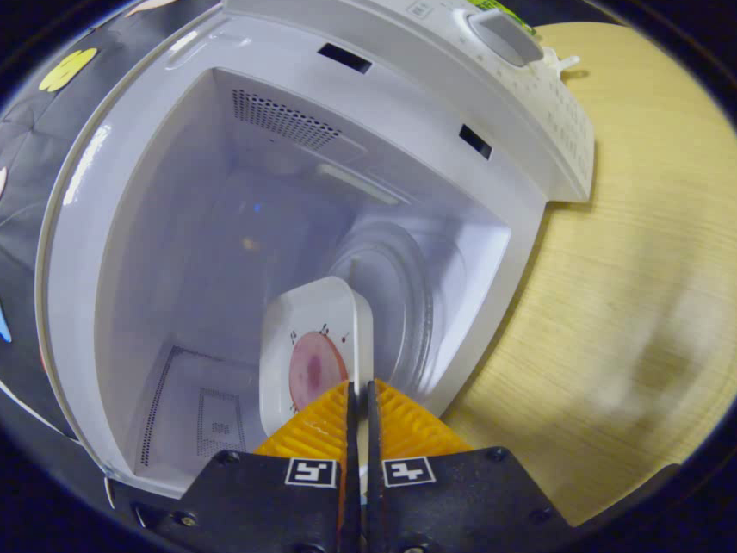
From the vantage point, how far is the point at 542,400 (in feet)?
0.438

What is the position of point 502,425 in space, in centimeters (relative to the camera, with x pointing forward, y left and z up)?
(14.7, -9.4, -11.6)

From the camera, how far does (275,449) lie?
0.237ft

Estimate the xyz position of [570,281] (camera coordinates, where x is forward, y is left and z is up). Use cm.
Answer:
(14.9, -13.6, -0.4)

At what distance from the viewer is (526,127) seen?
0.098 m

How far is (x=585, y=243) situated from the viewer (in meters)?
0.145

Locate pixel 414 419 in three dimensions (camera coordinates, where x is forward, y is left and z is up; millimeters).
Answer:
(99, -20, -67)

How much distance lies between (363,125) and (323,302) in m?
0.130

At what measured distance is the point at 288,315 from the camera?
21.6 cm

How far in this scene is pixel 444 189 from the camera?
13.1 cm

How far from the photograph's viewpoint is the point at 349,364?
0.150 meters

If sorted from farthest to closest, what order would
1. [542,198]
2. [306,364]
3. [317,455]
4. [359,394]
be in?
[306,364] → [542,198] → [359,394] → [317,455]

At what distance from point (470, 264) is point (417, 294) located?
49mm

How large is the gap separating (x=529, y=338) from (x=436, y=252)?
0.315 ft

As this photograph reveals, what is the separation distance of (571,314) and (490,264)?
69 millimetres

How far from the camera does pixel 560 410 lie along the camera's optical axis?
0.391ft

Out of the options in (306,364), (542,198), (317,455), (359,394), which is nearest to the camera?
(317,455)

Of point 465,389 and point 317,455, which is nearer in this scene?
point 317,455

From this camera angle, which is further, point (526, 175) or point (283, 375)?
point (283, 375)

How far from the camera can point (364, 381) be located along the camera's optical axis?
137 mm

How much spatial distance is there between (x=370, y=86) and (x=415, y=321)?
16.6 centimetres

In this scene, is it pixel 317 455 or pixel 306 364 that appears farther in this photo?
pixel 306 364

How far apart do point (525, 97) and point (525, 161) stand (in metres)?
0.045
